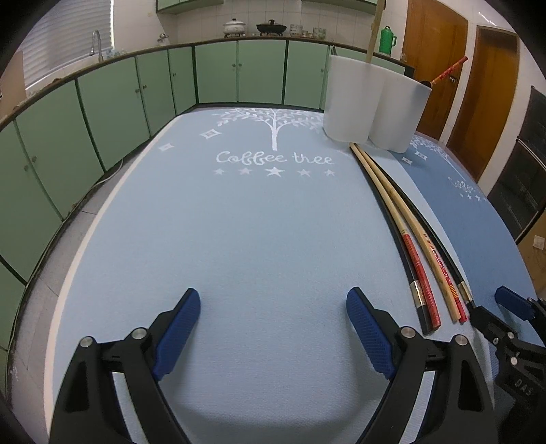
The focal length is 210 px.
Prompt: Which object lies further away from the lens, the surface at (357, 157) or the surface at (325, 336)?
Response: the surface at (357, 157)

Prompt: How far from the camera would you say the surface at (249, 101) is?
Response: about 72.7 inches

Prompt: Please tell me whether the surface at (426, 252) or the surface at (431, 165) is farther from the camera.
Response: the surface at (431, 165)

Prompt: Identify the one closer to the camera: the surface at (321, 64) or the surface at (419, 320).
Response: the surface at (419, 320)

Prompt: Calculate the distance from the surface at (419, 320) to the surface at (325, 336).
Response: about 2.9 inches

